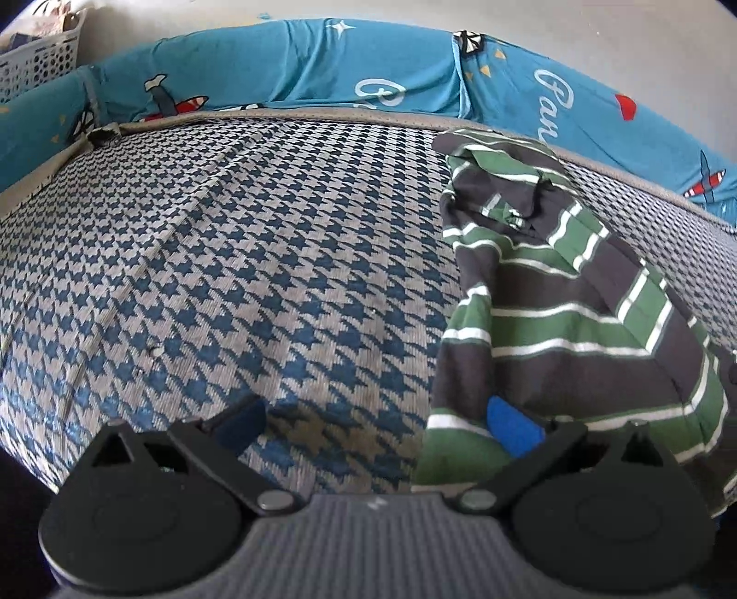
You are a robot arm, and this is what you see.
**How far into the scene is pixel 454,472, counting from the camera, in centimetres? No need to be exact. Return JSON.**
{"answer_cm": 13}

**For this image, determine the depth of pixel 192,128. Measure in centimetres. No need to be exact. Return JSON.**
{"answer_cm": 42}

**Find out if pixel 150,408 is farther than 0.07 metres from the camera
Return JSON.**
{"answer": true}

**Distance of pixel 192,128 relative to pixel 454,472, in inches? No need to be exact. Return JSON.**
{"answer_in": 22}

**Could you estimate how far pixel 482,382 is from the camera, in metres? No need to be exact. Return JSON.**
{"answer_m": 0.16}

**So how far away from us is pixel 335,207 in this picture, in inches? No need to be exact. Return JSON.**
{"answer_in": 11}

